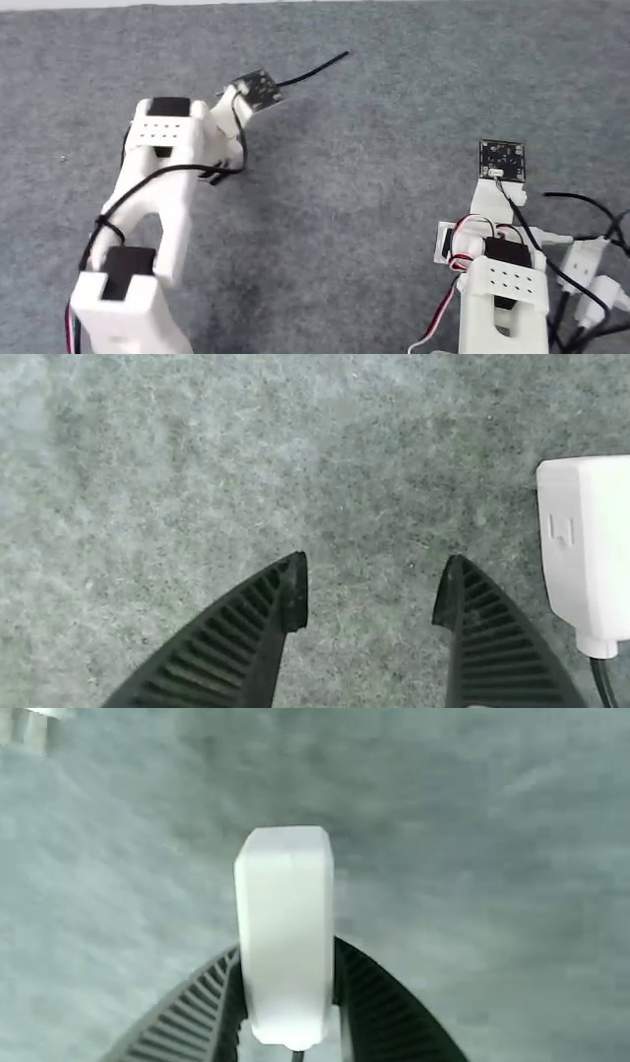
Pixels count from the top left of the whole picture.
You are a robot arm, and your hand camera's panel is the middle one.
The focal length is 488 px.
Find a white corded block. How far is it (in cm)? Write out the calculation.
Position in the image: (598, 550)
Opposite edges: (610, 456), (610, 658)
Apparent size = 658 - 456 = 202 px
True size ≈ 5.7 cm
Distance from the camera = focal length × true size / apparent size = 488 × 5.7 / 202 = 13.8 cm
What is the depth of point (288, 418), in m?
0.15
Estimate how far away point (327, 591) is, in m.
0.16
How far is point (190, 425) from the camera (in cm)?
15.4
